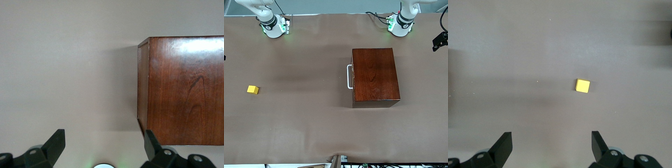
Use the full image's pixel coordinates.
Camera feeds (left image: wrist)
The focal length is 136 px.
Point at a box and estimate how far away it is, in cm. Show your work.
Pixel: (182, 91)
Opposite edges: (180, 37), (180, 145)
Apparent size = 145 - 37 = 108 px
Actual size ≈ 33.6 cm
Depth = focal length * actual size / apparent size = 136 * 33.6 / 108 = 42.3 cm
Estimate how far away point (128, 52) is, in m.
0.594
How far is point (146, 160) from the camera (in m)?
0.684
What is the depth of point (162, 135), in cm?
43.3
